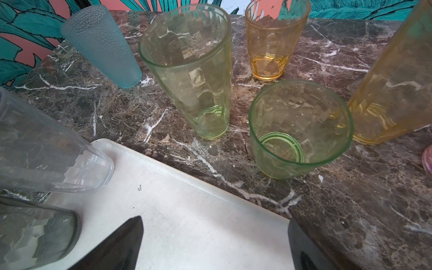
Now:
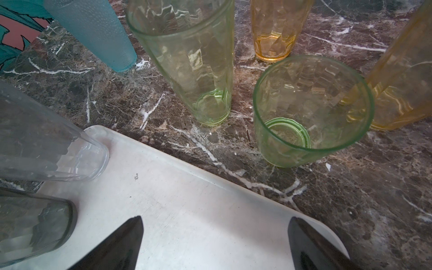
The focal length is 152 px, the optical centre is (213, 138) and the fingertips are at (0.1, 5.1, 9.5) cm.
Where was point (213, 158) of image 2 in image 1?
[213, 170]
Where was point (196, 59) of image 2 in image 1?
[197, 77]
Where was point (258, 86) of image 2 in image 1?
[253, 105]
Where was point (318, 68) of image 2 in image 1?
[306, 90]
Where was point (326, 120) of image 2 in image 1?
[316, 135]
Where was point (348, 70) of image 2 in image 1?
[331, 93]
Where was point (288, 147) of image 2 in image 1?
[280, 161]
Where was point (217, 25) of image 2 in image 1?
[216, 55]
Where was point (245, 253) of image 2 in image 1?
[244, 262]
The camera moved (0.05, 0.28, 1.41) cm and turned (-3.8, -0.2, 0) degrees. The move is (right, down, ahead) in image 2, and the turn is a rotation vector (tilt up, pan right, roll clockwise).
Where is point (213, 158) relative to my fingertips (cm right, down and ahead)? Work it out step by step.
Same point in image 1: (213, 170)
Lens distortion: small
Without the rotation = (213, 170) rotated by (3.8, 0.2, 0) degrees = (214, 160)
Parallax in y = 160 - 158 = 2 px, too small to triangulate
Estimated depth ≈ 20.8 cm
Right of the camera ≈ 0.0 cm
Down from the camera ≈ 2.5 cm
Offset = (right, down, depth) - fingertips = (0.0, 2.5, 20.8) - (0.1, 5.1, 9.5) = (-0.1, -2.6, 11.3) cm
Is that point where the fingertips would close? no
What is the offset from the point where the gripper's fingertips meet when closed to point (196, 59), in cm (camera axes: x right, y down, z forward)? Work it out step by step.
Same point in image 1: (197, 77)
Lens distortion: small
Without the rotation = (197, 77) rotated by (3.8, 0.2, 0) degrees = (197, 65)
Parallax in y = 65 - 59 = 6 px, too small to triangulate
Estimated depth ≈ 12.0 cm
Right of the camera ≈ -1.3 cm
Down from the camera ≈ -5.8 cm
Offset = (right, down, depth) - fingertips = (-1.3, -5.8, 12.0) - (0.1, 5.1, 9.5) = (-1.4, -10.9, 2.5) cm
Is that point where the fingertips would close? no
